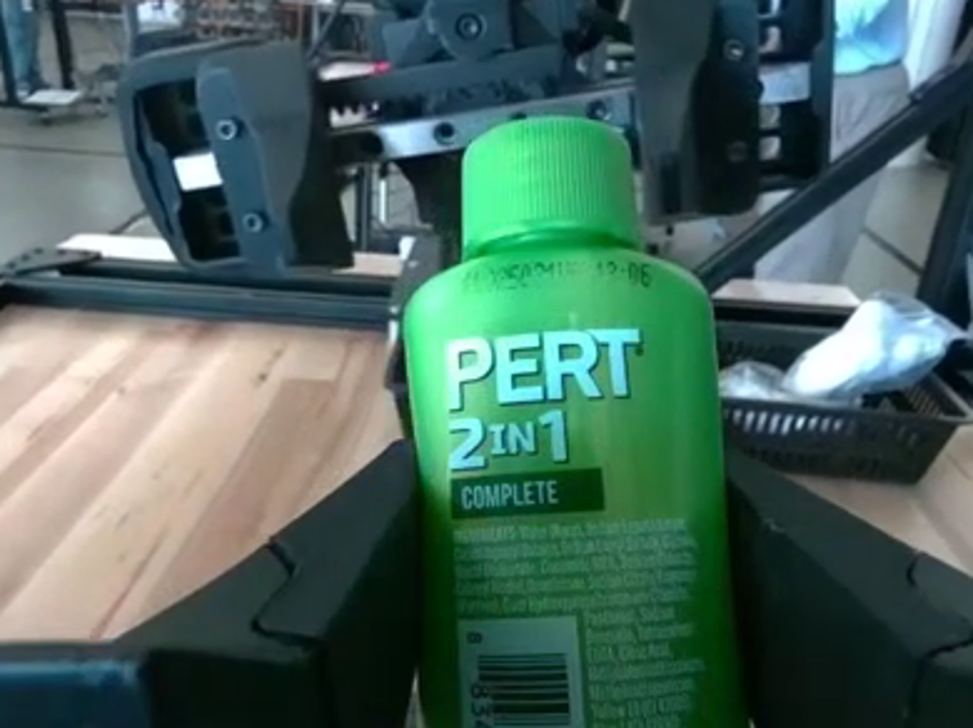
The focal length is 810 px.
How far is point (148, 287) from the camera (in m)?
0.641
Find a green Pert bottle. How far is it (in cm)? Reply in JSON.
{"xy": [580, 659], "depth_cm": 8.4}
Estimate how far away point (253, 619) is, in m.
0.062
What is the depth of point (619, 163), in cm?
10.6
